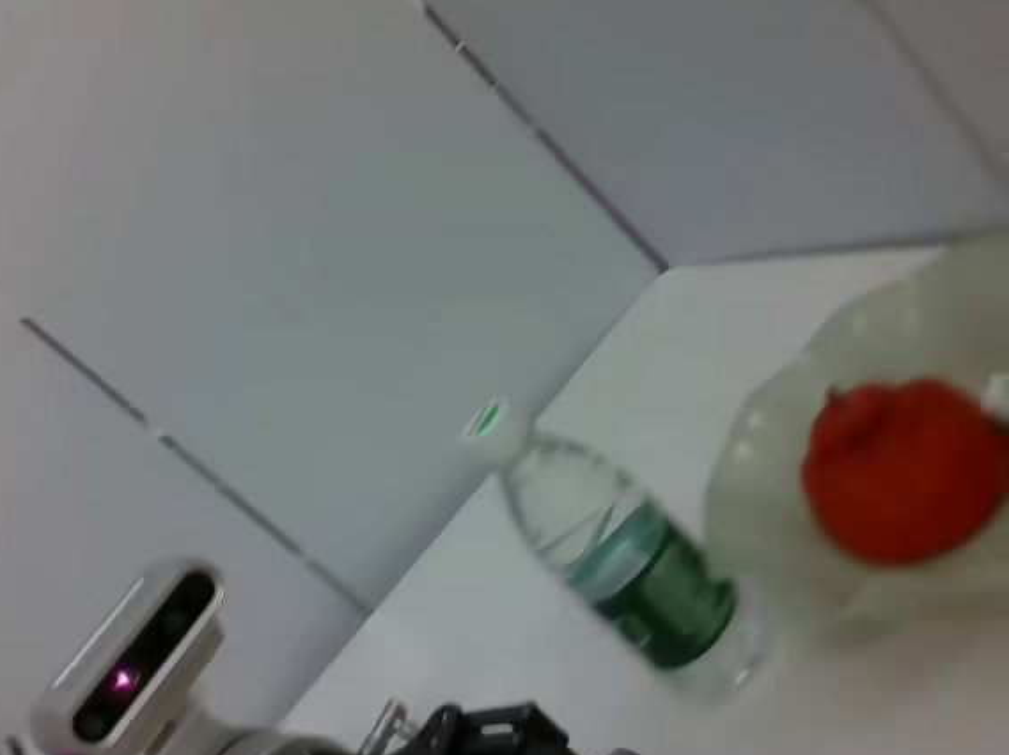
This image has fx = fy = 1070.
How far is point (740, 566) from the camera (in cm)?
50.2
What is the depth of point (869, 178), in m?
0.67
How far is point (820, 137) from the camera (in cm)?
67.1
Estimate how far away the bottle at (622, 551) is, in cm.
51.2
